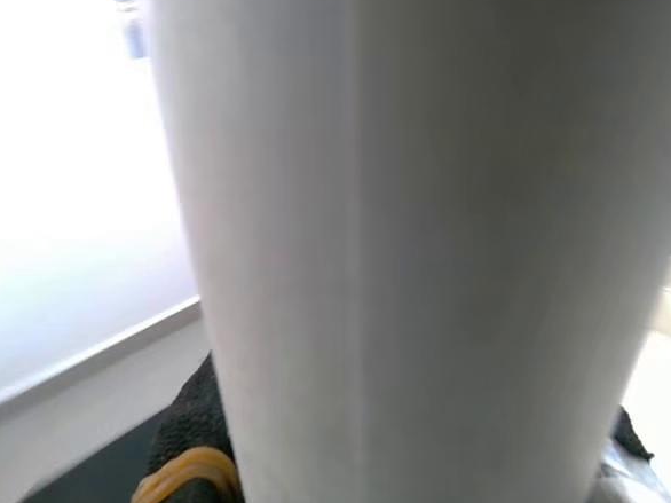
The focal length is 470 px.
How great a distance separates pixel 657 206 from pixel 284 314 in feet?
0.12

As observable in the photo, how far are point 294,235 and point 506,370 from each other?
26 mm

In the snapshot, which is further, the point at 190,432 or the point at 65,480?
the point at 65,480

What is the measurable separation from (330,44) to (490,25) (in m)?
0.01

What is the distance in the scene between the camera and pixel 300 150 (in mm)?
41

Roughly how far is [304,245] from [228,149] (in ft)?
0.04

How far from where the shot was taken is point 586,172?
0.135ft

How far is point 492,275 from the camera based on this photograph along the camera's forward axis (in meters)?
0.04

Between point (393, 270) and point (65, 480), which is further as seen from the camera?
point (65, 480)

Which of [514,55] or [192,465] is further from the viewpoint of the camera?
[192,465]

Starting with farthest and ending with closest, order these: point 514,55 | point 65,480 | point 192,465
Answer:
point 65,480
point 192,465
point 514,55

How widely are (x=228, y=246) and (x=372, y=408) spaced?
2.3 centimetres

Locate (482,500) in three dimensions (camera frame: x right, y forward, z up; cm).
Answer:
(1.8, 5.7, -3.1)

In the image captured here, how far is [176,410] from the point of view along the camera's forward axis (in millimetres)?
73

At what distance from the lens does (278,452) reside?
2.32 inches

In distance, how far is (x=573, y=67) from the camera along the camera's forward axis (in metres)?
0.04

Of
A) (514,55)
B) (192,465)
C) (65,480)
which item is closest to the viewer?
(514,55)

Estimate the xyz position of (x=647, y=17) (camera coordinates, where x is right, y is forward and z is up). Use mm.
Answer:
(24, 37, 18)

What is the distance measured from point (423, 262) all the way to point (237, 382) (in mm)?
29

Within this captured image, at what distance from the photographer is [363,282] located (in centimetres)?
4.4

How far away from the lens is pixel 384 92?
38mm

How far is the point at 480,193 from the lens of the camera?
0.04 m

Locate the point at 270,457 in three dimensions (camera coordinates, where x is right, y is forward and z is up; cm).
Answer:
(-0.9, 6.0, -2.7)
